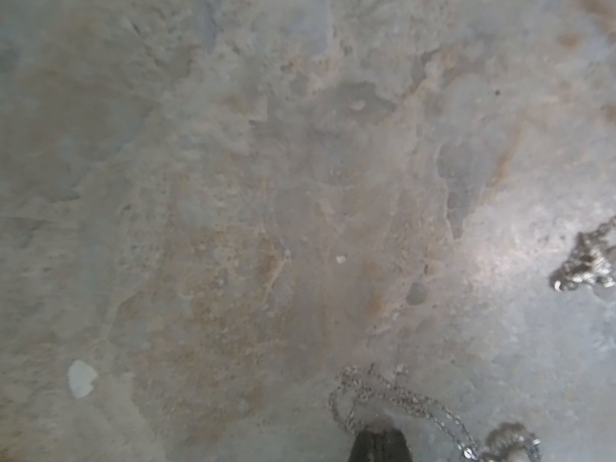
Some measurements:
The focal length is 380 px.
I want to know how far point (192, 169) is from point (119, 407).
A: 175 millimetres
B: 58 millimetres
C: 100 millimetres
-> B: 58 millimetres
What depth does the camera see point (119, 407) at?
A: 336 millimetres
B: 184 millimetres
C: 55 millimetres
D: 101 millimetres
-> D: 101 millimetres
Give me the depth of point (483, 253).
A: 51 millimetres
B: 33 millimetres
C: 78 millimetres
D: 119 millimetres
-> C: 78 millimetres
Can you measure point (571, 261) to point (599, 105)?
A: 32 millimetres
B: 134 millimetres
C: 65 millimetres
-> A: 32 millimetres
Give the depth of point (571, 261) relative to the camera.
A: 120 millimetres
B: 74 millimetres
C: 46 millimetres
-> B: 74 millimetres
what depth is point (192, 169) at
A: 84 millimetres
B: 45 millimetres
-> A: 84 millimetres
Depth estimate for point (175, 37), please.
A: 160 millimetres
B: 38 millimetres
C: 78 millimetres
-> C: 78 millimetres
